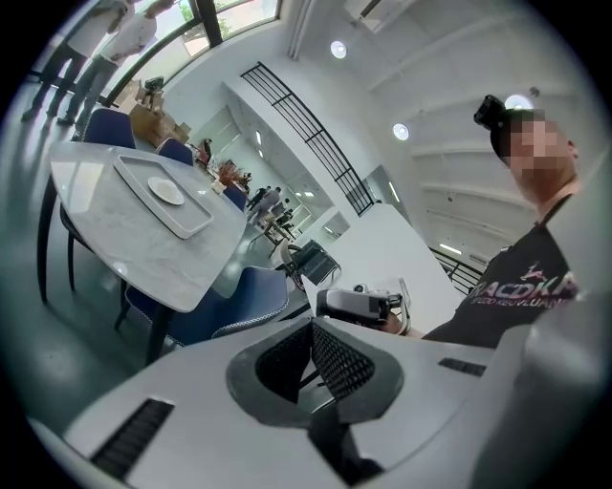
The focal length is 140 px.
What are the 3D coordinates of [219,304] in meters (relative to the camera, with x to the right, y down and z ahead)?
(-0.459, 0.303, 0.649)

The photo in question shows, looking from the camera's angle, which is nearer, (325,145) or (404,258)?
(404,258)

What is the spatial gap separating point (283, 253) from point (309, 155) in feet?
11.40

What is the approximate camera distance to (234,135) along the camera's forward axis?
4.30 m

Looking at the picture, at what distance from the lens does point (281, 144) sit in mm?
3666

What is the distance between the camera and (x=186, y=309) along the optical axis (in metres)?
0.23

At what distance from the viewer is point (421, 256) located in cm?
244.9

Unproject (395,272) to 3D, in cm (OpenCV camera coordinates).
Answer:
(173.8, 53.9, 261.4)

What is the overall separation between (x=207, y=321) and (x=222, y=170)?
979 millimetres

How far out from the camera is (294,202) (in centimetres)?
593.6

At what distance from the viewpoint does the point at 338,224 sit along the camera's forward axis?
16.341 feet

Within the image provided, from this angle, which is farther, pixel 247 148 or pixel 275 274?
pixel 247 148

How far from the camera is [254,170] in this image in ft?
16.67

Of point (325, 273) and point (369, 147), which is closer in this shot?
point (325, 273)

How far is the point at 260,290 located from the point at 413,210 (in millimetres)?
6360

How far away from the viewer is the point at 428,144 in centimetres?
284.2

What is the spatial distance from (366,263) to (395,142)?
3.94 metres
